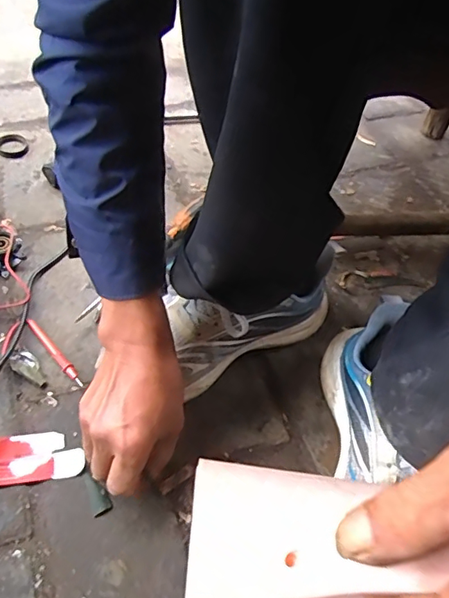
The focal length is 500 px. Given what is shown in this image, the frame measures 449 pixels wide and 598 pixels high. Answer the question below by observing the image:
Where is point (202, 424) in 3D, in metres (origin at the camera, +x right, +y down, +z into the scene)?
(-0.023, 0.127, 0.507)

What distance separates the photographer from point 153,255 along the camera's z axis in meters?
0.405

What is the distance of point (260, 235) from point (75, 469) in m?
0.279

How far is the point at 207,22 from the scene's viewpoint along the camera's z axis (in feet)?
0.891

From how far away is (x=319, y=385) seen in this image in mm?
547

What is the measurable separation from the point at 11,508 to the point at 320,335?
1.197ft

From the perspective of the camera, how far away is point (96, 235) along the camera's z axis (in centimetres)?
37.9

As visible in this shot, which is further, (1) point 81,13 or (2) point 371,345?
(2) point 371,345

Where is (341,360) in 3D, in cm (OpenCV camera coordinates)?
(11.6, 6.1, 50.6)

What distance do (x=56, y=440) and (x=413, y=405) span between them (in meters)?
0.317

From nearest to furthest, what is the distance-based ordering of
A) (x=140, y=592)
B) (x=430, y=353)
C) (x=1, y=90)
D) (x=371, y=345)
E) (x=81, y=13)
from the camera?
(x=81, y=13)
(x=430, y=353)
(x=140, y=592)
(x=371, y=345)
(x=1, y=90)

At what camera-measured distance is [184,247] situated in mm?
401

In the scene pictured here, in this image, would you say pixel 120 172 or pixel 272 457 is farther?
pixel 272 457

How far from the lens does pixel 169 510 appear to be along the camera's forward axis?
1.460 ft

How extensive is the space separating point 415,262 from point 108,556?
1.704 ft

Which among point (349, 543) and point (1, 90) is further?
point (1, 90)

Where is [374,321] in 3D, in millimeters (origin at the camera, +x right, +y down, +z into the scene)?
(141, 21, 480)

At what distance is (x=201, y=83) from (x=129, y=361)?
21.7 cm

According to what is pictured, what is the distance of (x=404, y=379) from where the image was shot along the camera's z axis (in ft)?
1.163

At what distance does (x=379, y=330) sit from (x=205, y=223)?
22.6 cm

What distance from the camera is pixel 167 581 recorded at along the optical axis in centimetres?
41.2

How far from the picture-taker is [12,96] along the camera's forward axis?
0.816 m

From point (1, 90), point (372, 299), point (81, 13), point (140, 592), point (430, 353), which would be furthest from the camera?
point (1, 90)
